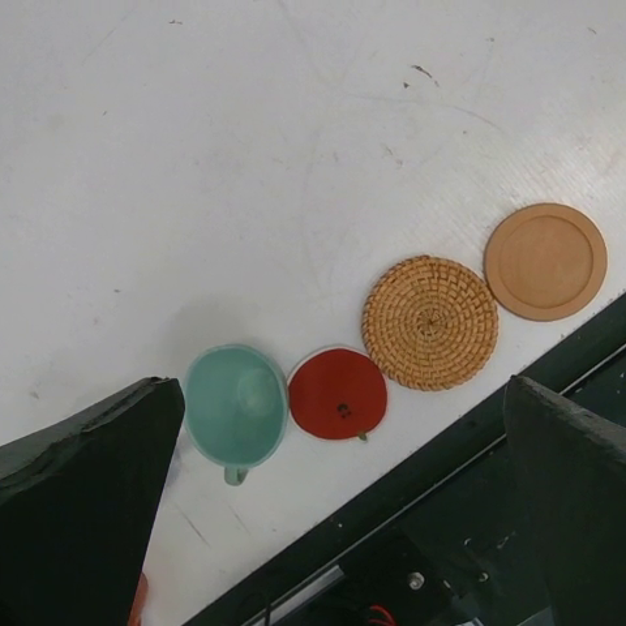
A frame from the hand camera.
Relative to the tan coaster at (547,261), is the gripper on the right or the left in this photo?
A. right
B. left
B
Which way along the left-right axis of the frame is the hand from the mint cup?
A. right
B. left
A
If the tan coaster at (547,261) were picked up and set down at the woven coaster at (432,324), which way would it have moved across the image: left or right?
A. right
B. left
B
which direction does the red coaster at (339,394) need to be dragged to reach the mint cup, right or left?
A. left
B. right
A
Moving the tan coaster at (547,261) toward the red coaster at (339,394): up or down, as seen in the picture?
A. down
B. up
A
